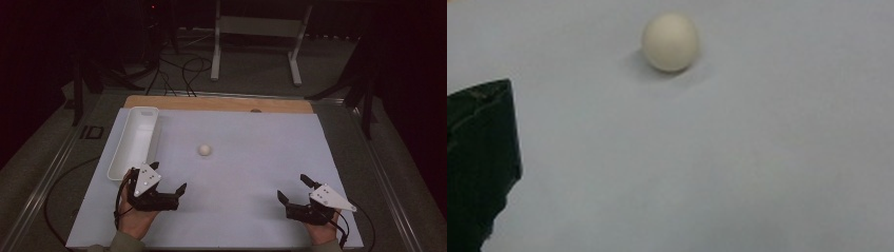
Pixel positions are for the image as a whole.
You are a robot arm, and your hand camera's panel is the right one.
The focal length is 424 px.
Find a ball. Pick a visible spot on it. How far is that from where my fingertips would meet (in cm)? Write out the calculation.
Where the fingertips would meet: pixel (725, 106), depth ≈ 11.2 cm
Ball: pixel (670, 42), depth ≈ 27.5 cm
Forward = object depth - fingertip depth = 27.5 - 11.2 = 16.3 cm
Right of the fingertips ≈ -2.0 cm
Down from the fingertips ≈ -3.2 cm
Straight-line distance = √(forward² + right² + down²) = √(16.3² + (-2.0)² + (-3.2)²) = 16.7 cm
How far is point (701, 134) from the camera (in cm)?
25.7
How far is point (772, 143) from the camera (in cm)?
25.0
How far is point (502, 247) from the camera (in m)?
0.212
